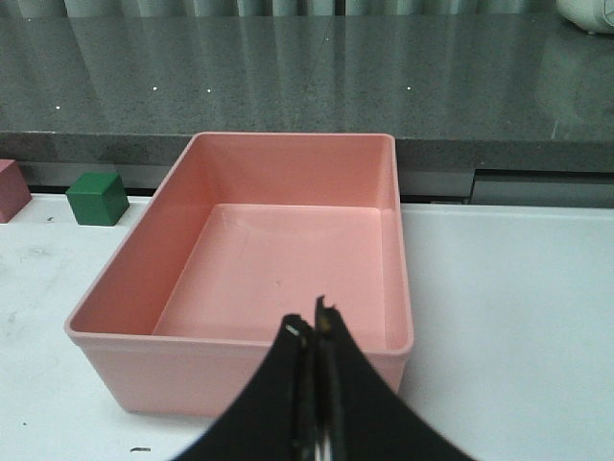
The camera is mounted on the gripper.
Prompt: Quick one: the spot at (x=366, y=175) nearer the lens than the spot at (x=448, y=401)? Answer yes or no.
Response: No.

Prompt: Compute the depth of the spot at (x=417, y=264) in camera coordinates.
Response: 51.8 cm.

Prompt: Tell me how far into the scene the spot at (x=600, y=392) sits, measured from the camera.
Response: 38.7 cm.

